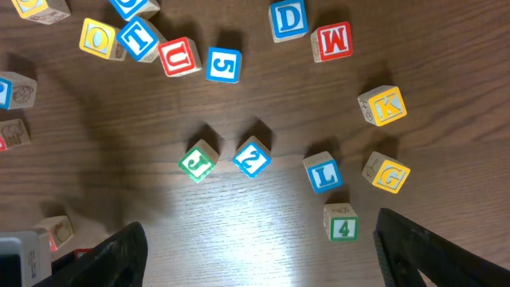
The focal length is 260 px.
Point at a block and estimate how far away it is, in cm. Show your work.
Location: (385, 171)
Endpoints: (378, 186), (392, 158)
Span in the image = sqrt((392 - 378)^2 + (186 - 158)^2) = 31 px
True span: about 3.2 cm
Depth = focal length * true span / span in the image = 260 * 3.2 / 31 = 26.8 cm
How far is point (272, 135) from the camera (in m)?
0.290
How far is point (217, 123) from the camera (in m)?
0.288
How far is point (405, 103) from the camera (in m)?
0.277
